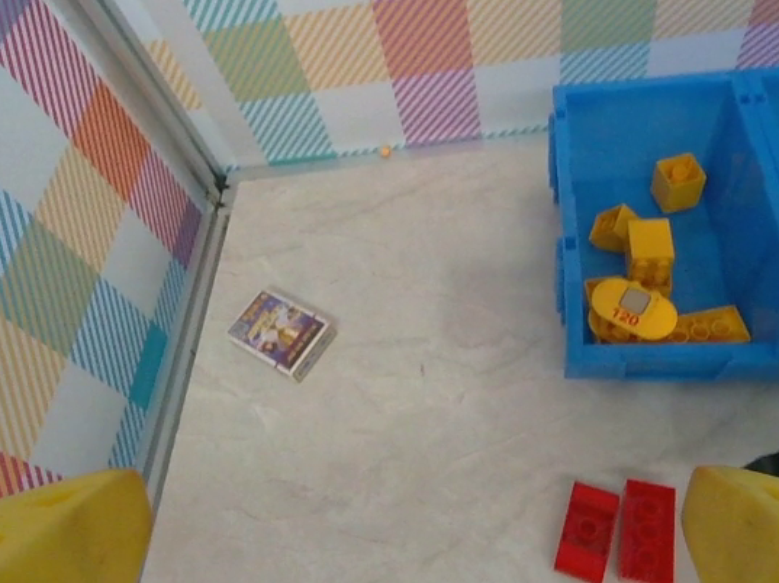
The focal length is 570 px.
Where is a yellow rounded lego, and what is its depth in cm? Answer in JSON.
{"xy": [641, 311], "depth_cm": 42.3}
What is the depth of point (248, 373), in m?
0.527
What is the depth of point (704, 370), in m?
0.413
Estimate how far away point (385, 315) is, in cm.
53.5
